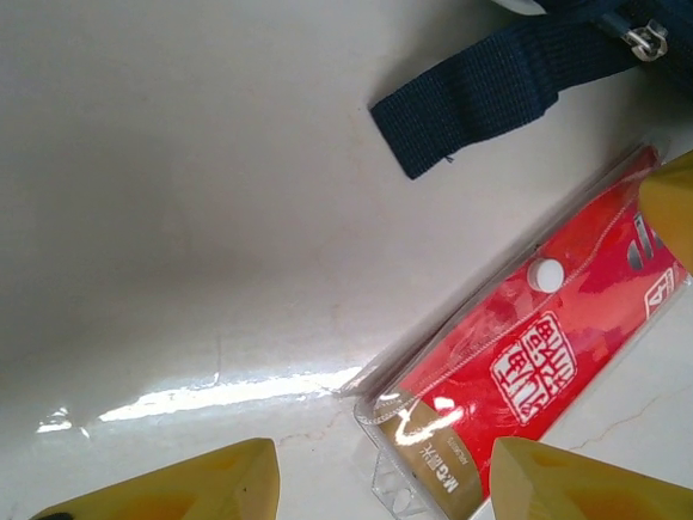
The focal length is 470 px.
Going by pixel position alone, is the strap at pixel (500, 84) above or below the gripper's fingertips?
above
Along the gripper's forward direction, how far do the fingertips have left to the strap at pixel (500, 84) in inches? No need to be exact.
3 inches
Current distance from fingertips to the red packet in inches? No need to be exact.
4 inches
